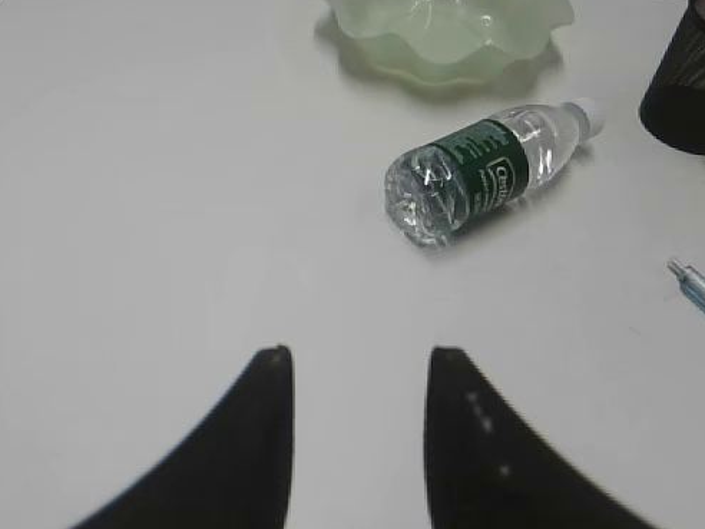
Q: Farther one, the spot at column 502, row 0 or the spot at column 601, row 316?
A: The spot at column 502, row 0 is the more distant one.
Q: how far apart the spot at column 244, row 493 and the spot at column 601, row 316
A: My estimate is 40.4 centimetres.
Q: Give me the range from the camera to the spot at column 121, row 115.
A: 52.8 centimetres.
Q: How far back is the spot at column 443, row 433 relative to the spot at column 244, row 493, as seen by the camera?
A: That's about 2.4 centimetres.
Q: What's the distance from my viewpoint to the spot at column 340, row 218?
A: Approximately 48.0 centimetres.
